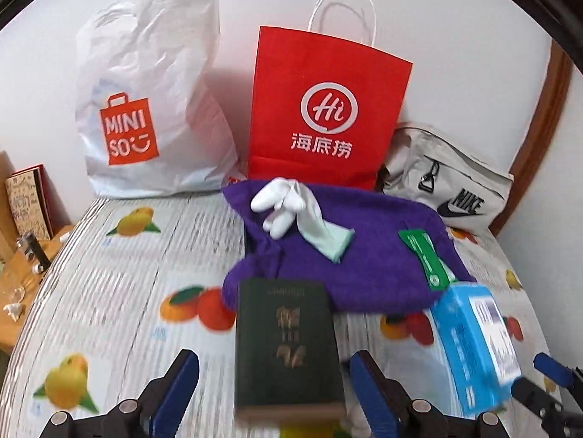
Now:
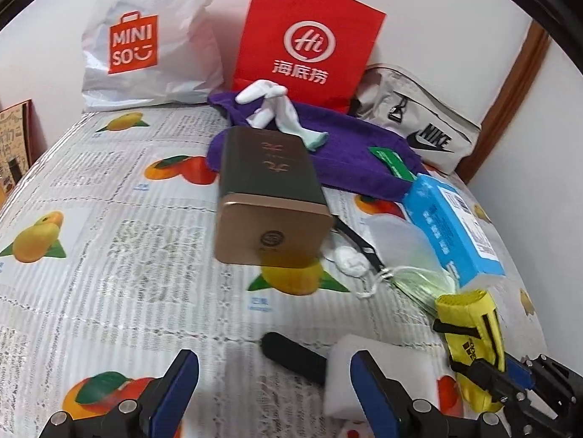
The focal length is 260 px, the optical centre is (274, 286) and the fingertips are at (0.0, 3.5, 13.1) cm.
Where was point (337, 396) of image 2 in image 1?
out of view
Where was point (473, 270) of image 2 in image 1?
[489, 402]
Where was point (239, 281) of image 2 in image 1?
out of view
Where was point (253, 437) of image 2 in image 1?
out of view
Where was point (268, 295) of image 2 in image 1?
out of view
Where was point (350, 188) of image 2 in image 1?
[376, 309]
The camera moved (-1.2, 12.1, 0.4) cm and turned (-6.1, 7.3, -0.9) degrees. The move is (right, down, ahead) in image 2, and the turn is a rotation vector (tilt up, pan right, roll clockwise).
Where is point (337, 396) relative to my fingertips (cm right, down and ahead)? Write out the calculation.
Same point in image 1: out of view, so can't triangulate
Depth: about 14.4 cm
Right of the camera: about 3.8 cm
Down from the camera: about 6.6 cm
From the fingertips = (right, down, depth) - fingertips = (3.8, 6.6, 14.4) - (0.0, 3.5, 13.1) = (3.8, 3.1, 1.3) cm
Between the fingers? no
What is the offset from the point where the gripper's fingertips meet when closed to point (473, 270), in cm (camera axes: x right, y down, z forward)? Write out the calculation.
Same point in image 1: (489, 402)
Lens distortion: too large to triangulate
Depth: about 21.6 cm
Right of the camera: about 21.3 cm
Down from the camera: about -1.7 cm
From the fingertips = (right, down, depth) - fingertips = (21.3, -1.7, 21.6) - (0.0, 3.5, 13.1) = (21.3, -5.2, 8.5) cm
Between the fingers? no
